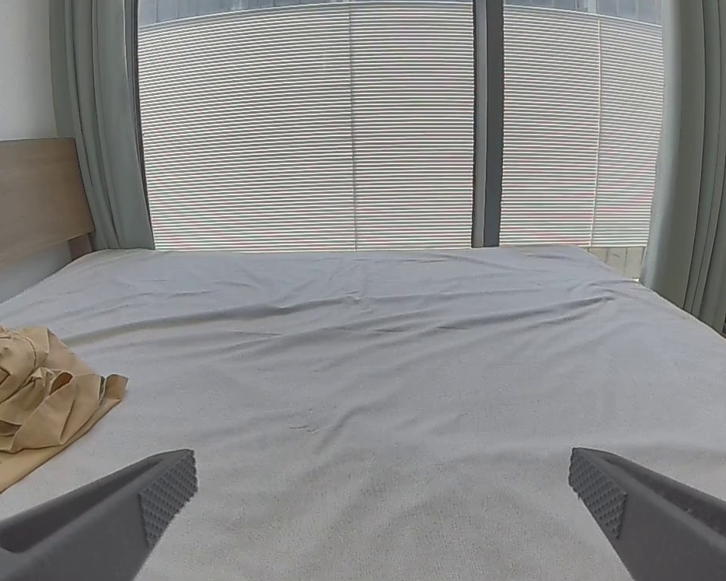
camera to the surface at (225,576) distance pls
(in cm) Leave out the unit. 34.9
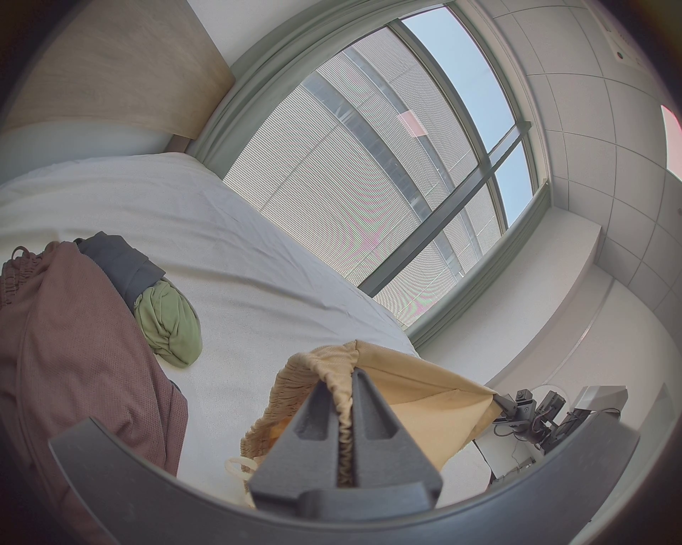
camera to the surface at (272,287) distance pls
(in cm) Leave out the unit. 52.5
